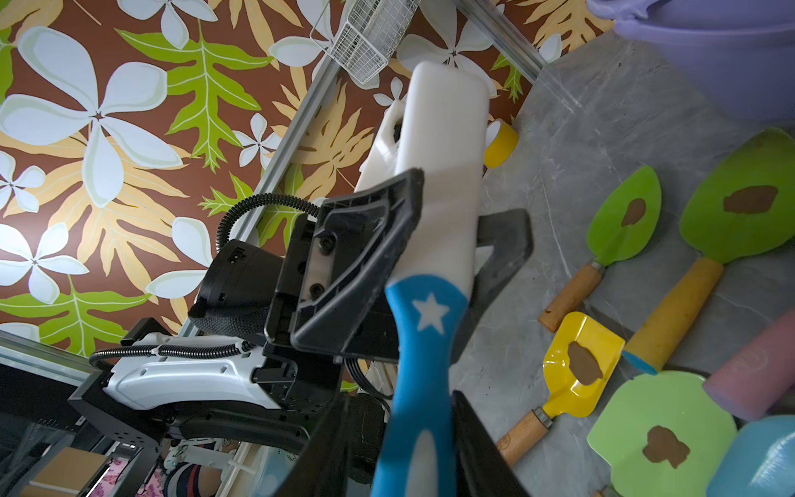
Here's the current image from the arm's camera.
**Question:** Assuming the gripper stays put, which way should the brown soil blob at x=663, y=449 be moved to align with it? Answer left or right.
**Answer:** Left.

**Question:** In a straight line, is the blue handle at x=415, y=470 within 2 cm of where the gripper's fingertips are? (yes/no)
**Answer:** No.

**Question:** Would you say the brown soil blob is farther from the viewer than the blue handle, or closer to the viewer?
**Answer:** Farther.

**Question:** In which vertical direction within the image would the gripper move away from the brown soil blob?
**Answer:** Up.

